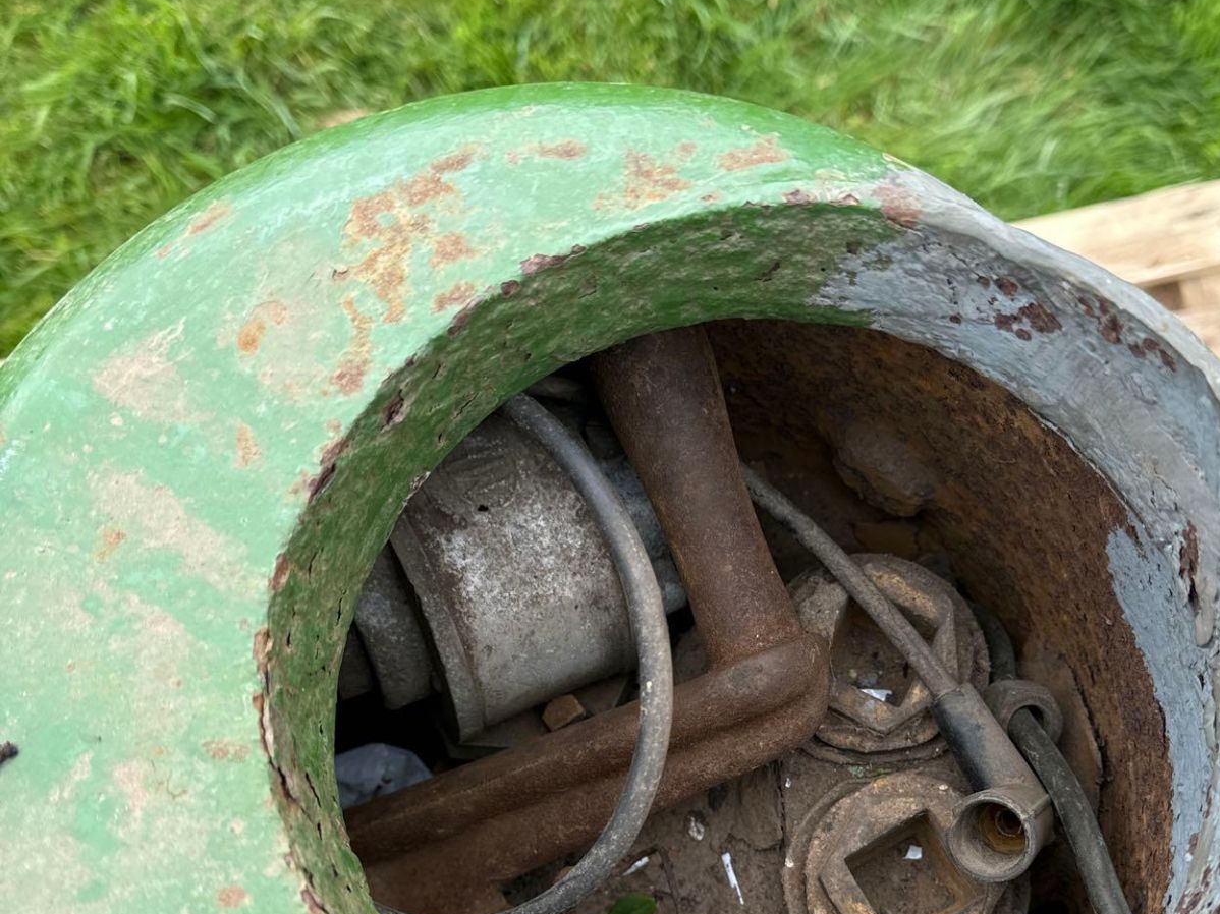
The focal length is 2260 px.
Which is closer: the pallet plank near 1164,230, the rusty metal pipe near 707,709?
Answer:
The rusty metal pipe
What's the spatial distance between the pallet plank near 1164,230 and the rusty metal pipe near 707,709? Report lengths in cm.
Answer:
56.2 centimeters
